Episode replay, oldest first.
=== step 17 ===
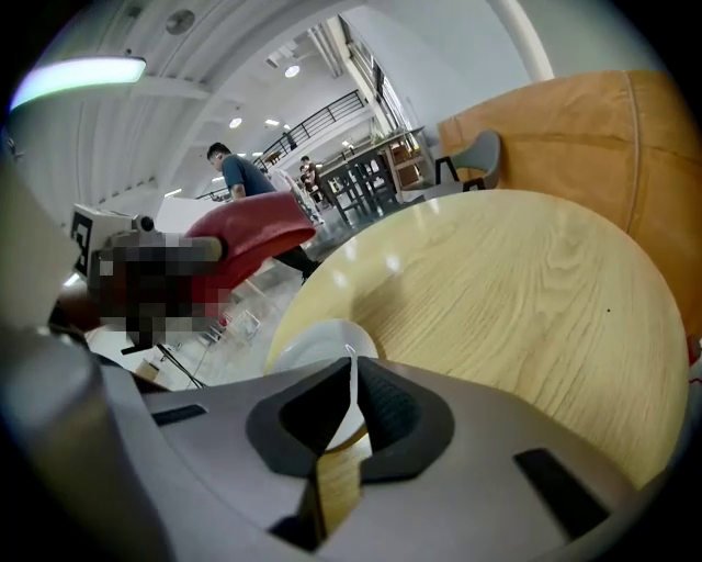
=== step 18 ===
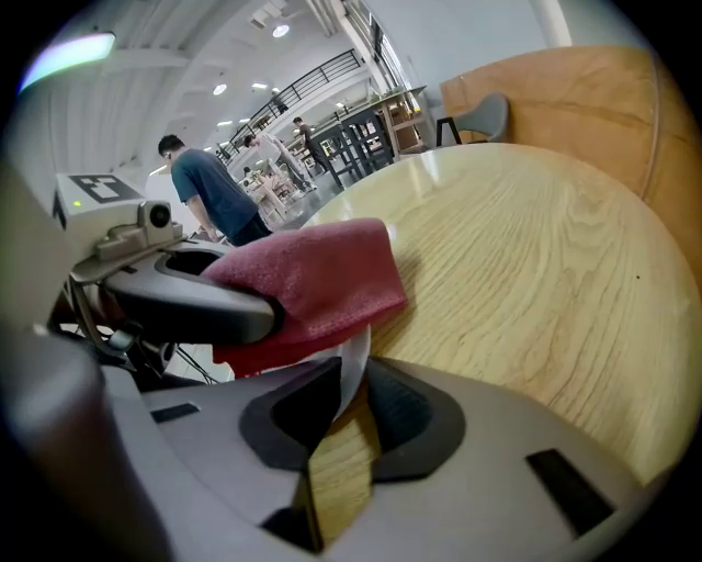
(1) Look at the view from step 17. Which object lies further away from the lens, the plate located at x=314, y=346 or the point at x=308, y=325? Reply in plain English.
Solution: Of the pair the plate located at x=314, y=346 and the point at x=308, y=325, the one farther out is the point at x=308, y=325.
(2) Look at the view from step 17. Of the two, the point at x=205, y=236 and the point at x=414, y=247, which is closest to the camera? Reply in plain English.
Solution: Looking at the point at x=205, y=236 and the point at x=414, y=247, the camera sits closer to the point at x=205, y=236.
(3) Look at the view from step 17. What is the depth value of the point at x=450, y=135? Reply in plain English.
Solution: The point at x=450, y=135 has a depth from the camera of 106 centimeters.
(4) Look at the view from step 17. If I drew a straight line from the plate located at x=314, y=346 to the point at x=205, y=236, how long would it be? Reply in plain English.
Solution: Measured in 3D, the distance from the plate located at x=314, y=346 to the point at x=205, y=236 is 18 centimeters.
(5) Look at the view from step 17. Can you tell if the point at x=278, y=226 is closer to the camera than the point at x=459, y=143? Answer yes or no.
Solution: Yes
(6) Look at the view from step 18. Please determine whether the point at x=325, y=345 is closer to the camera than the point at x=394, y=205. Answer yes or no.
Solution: Yes
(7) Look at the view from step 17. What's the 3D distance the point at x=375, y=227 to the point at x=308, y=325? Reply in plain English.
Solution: The distance of the point at x=375, y=227 from the point at x=308, y=325 is about 29 centimeters.
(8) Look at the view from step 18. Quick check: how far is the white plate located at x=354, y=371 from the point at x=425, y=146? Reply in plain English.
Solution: Straight-line distance, the white plate located at x=354, y=371 to the point at x=425, y=146: 300 centimeters.
